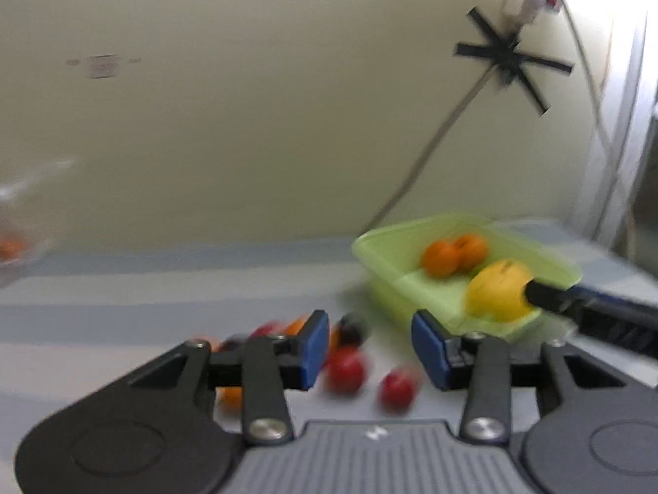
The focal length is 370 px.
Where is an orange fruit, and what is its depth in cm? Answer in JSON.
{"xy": [440, 260], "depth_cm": 37.1}
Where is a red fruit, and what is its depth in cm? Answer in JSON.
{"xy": [346, 370], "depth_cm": 23.2}
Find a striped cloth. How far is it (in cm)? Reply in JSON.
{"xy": [77, 322], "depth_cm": 24.0}
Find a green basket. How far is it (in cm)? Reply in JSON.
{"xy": [390, 251], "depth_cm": 37.2}
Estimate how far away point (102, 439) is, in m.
0.044
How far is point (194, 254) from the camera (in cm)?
38.2
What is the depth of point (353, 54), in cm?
38.0
